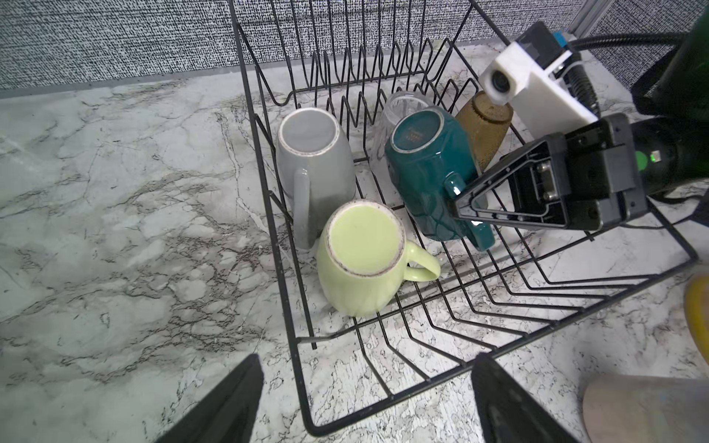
Estimate the camera's range to the surface at <219, 347>. About 25.0 centimeters.
Of the surface at <185, 60> and the surface at <450, 335>, which sits deeper in the scene? The surface at <185, 60>.
How far away does the surface at <144, 70> sit from the point where this was shot? About 40.8 centimeters.
How much distance separates the camera from the surface at <546, 166>? About 17.4 centimeters.
Estimate the camera's range to the surface at <341, 184>. About 23.7 centimeters.
Find the distance between the surface at <502, 97> and the camera. About 19.5 centimeters.
How far would I have to move to get from the surface at <546, 166> to the surface at <502, 97> in a straight line? About 6.2 centimeters.
Any idea how far the surface at <219, 347> is from the surface at <144, 70>? About 44.5 centimeters.
